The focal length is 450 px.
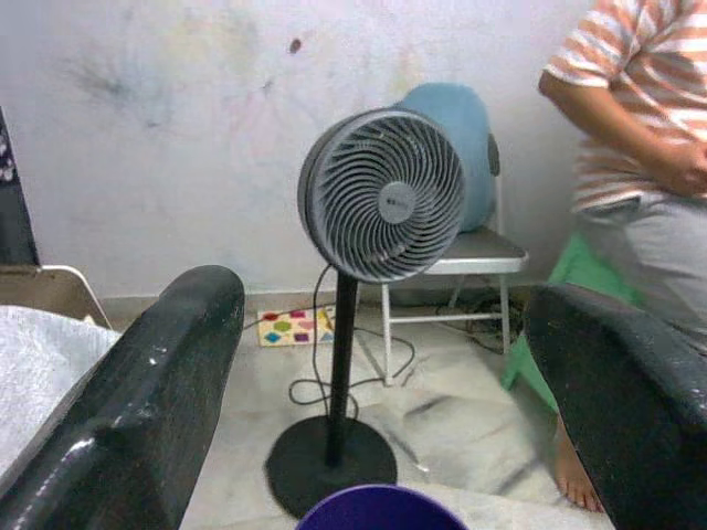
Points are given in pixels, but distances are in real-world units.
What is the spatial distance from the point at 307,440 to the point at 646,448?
1061mm

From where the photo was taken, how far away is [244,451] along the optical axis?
1012mm

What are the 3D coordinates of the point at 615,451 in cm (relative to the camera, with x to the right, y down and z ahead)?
(4.1, 2.9, 7.1)

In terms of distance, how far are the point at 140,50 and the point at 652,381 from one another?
4.418ft

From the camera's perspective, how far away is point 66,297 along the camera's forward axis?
309 mm

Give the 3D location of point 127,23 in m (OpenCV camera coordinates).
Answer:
(-0.569, -0.602, 1.100)

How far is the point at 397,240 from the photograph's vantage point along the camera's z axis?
684mm

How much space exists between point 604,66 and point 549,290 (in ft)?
3.17

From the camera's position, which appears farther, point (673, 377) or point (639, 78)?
point (639, 78)

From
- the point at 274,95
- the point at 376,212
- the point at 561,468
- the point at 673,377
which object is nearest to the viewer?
the point at 673,377

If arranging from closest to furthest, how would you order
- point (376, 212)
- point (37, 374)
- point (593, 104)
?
point (37, 374)
point (376, 212)
point (593, 104)

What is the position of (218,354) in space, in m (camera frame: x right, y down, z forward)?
(-0.026, 0.016, 0.083)

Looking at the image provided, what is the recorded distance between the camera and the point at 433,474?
1024 mm

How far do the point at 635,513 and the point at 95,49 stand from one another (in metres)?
1.37

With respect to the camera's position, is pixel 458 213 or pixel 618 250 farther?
pixel 618 250

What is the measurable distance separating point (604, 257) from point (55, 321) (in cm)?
101.1

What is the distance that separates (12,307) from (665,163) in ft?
3.23

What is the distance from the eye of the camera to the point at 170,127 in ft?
4.01

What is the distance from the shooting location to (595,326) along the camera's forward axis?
0.08 m

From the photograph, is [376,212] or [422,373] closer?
[376,212]

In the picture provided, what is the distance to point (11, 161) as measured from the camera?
0.96 metres

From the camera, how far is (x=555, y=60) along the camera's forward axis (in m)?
0.91

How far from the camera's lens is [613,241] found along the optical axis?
36.38 inches
